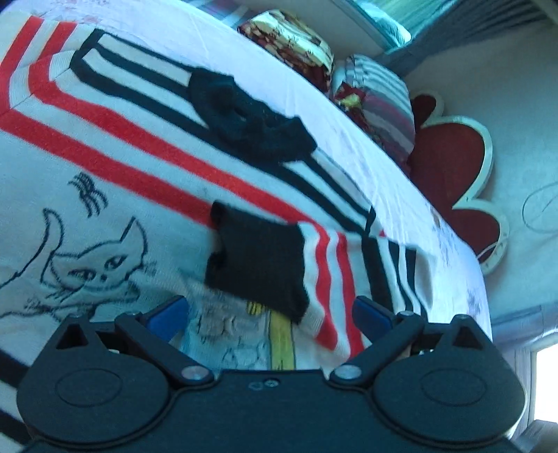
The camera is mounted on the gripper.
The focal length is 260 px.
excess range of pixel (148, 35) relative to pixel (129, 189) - 67 mm.
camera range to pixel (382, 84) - 1187 mm.
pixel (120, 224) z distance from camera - 134 mm.
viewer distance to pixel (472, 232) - 1012 mm.
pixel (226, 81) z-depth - 247 mm.
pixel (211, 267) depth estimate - 166 mm.
